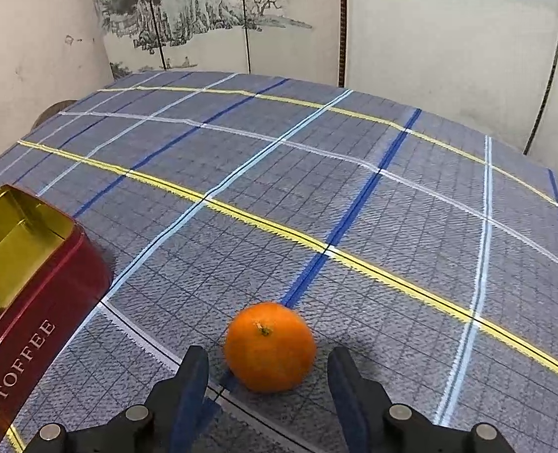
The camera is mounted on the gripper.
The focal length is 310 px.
Pixel x=23, y=345 appears at a camera distance of 114 mm.
The picture puts pixel x=39, y=123 at a depth of 1184 mm.
Pixel x=451, y=82 and pixel x=23, y=345 sit about 809 mm from each other.
